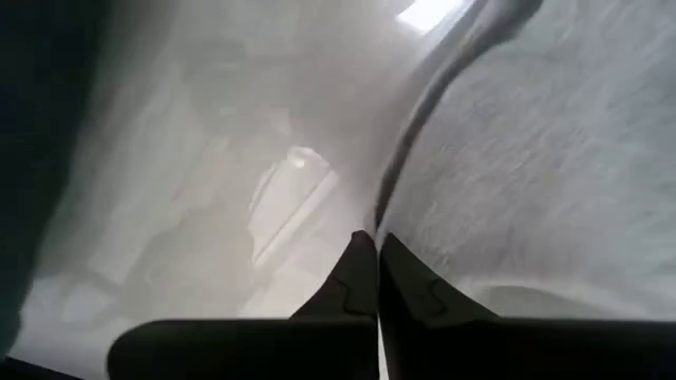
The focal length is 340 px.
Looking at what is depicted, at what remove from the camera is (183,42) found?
9.3 cm

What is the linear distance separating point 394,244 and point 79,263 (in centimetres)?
12.1

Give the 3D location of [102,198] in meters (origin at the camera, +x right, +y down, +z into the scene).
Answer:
(-0.081, 0.003, 0.117)

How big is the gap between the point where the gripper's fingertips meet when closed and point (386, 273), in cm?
2.9

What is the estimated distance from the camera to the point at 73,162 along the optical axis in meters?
0.110

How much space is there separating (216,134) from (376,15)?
0.059 meters

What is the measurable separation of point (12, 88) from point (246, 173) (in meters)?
0.072

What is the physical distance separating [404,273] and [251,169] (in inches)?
2.49

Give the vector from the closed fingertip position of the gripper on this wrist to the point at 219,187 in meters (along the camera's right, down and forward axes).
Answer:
(-0.051, -0.020, 0.007)

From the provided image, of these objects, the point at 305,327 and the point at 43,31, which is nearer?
the point at 305,327

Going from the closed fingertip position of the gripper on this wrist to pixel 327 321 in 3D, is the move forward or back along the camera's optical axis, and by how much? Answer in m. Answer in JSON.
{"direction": "back", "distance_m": 0.074}

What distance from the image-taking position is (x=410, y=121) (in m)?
0.109

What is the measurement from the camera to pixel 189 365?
0.117 feet

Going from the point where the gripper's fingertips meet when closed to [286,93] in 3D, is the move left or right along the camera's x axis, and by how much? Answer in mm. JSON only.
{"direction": "left", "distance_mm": 26}

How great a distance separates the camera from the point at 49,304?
13.9 centimetres

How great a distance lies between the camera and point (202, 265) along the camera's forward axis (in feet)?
0.439

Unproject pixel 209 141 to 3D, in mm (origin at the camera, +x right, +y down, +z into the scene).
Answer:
(-41, -16, 108)

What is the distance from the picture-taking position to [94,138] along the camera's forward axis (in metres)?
0.106

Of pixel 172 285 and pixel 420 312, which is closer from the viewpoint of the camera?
pixel 420 312

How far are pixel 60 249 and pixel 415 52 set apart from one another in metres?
0.144

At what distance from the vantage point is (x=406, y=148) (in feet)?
0.371

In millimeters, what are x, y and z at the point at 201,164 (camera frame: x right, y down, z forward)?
(-45, -9, 111)

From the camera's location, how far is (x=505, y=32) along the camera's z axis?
0.097 m

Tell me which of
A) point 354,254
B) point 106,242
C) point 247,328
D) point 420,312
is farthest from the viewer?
point 106,242

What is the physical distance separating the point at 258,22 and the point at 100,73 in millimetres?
49

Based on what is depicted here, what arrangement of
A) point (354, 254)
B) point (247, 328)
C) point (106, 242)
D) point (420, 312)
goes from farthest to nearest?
point (106, 242), point (354, 254), point (420, 312), point (247, 328)

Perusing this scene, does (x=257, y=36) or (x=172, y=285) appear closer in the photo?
(x=257, y=36)
